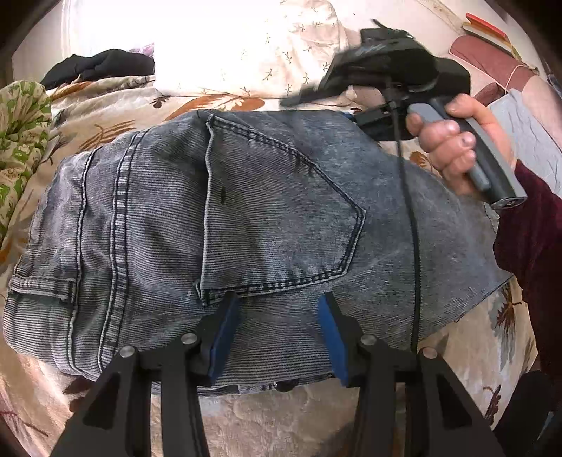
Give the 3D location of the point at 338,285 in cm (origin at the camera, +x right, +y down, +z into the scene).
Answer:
(3.6, 2.5, 12.0)

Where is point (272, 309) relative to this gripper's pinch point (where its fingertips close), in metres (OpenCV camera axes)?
(-0.003, -0.001, -0.025)

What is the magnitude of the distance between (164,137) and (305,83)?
31.6 centimetres

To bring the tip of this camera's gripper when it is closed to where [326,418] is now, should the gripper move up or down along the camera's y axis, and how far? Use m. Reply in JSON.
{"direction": "down", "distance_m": 0.069}

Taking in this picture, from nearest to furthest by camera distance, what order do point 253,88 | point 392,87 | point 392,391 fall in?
point 392,391, point 392,87, point 253,88

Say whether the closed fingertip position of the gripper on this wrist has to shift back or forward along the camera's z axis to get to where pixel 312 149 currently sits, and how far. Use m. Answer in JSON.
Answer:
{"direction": "forward", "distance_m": 0.022}

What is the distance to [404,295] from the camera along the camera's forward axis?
0.386 ft

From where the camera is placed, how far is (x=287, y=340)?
0.312ft

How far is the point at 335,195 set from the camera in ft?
0.474

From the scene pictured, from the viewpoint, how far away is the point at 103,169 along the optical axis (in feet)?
0.282

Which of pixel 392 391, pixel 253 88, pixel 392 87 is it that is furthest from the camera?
pixel 253 88

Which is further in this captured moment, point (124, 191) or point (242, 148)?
point (242, 148)

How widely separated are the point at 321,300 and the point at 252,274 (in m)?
0.038

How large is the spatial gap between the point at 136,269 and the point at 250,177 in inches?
3.19

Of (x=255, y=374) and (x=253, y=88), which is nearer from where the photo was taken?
(x=255, y=374)

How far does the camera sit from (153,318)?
86 millimetres

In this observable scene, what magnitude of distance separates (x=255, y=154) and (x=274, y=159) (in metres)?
0.013

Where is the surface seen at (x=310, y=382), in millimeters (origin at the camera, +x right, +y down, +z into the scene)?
(18, 77, 100)

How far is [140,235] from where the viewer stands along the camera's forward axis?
0.289 feet

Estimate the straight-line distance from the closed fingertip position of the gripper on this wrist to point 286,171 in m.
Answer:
0.081

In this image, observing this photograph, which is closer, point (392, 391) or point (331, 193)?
point (392, 391)

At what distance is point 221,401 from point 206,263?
0.077m

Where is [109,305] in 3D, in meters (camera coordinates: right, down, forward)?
(-0.084, 0.031, 0.080)

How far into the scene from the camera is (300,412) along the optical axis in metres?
0.095

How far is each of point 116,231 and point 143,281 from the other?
2.9 centimetres

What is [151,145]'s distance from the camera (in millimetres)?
95

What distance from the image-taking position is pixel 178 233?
0.097m
